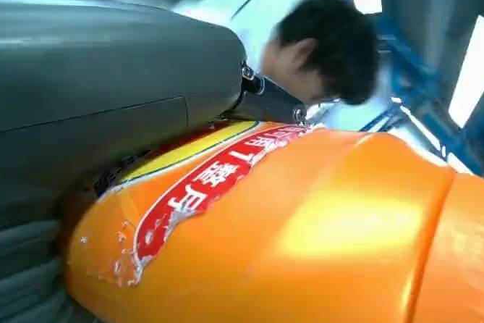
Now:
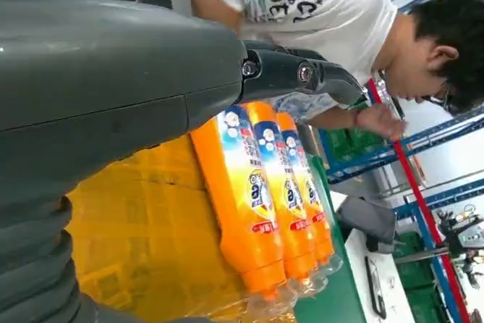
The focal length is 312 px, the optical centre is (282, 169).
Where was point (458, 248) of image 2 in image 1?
hidden
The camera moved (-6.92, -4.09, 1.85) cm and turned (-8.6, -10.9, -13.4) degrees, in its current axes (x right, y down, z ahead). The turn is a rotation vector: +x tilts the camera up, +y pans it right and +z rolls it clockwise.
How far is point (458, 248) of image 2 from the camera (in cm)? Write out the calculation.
Same point in image 1: hidden, so can't triangulate
Depth by eye ≈ 366.2 cm
